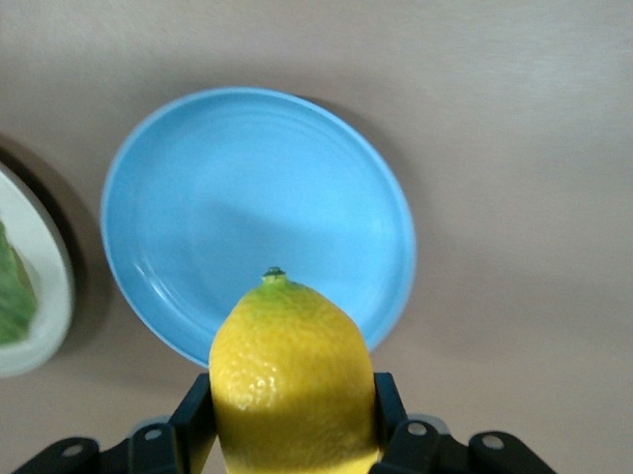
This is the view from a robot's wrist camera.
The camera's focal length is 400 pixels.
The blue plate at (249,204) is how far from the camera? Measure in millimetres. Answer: The blue plate at (249,204) sits about 263 mm away.
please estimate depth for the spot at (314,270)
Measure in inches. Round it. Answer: Maybe 11 in.
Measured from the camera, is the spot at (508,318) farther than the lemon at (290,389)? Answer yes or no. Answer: Yes
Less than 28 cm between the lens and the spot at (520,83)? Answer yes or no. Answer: Yes
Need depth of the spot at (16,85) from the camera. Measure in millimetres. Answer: Its depth is about 265 mm.
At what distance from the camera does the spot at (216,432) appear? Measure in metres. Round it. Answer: 0.15 m from the camera.
